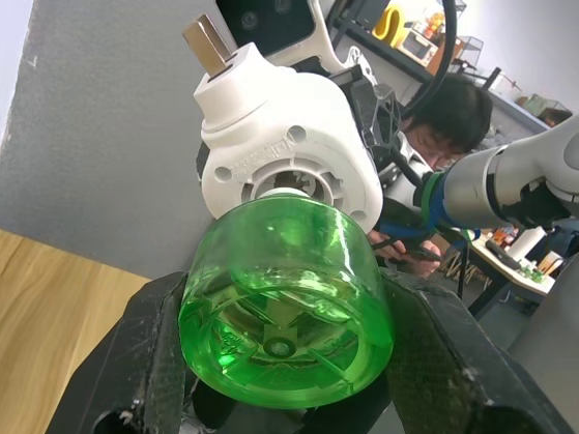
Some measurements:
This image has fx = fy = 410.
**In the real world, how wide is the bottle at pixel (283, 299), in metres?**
About 0.041 metres, judging by the image.

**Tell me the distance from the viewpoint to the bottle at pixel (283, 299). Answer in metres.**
Estimated at 0.080 metres.

